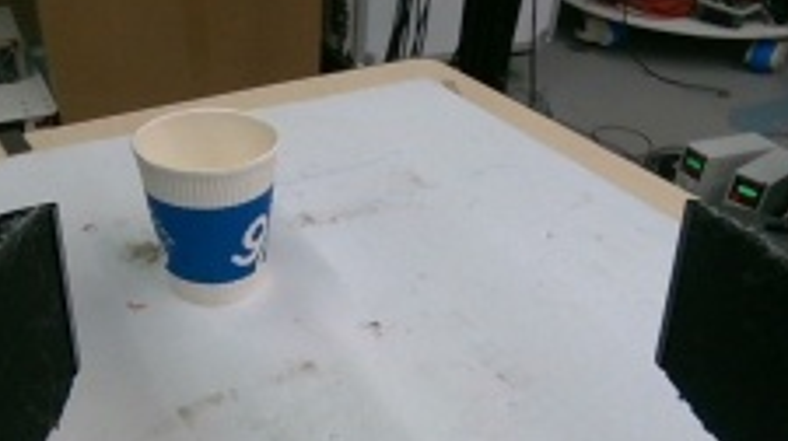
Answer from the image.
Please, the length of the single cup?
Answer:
around 10.6 cm
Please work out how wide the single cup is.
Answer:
around 6.8 cm
